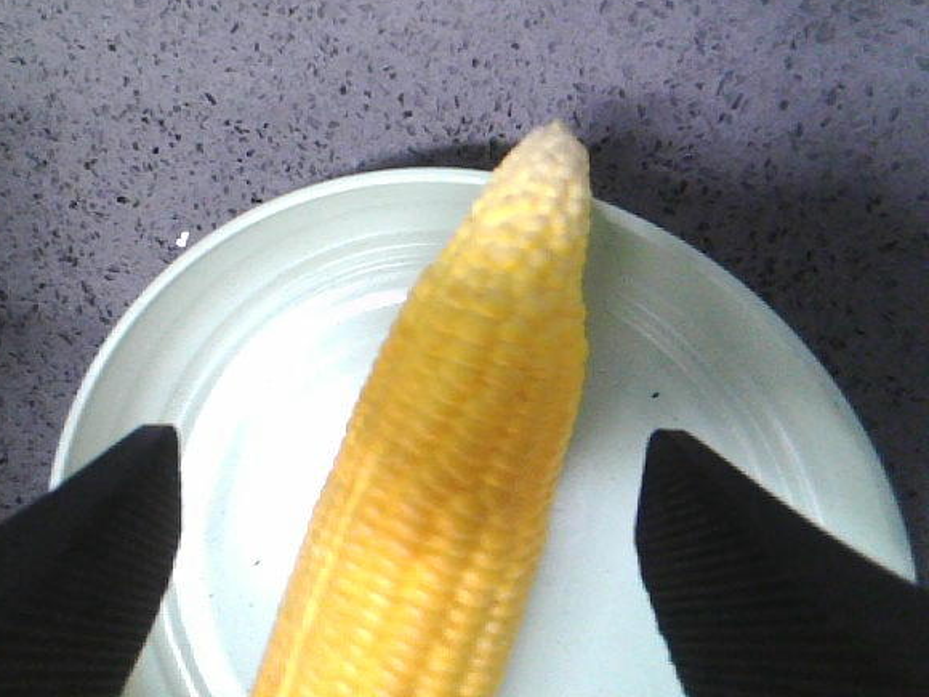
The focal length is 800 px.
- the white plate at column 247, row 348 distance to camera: 20.7 cm
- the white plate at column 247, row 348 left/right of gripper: left
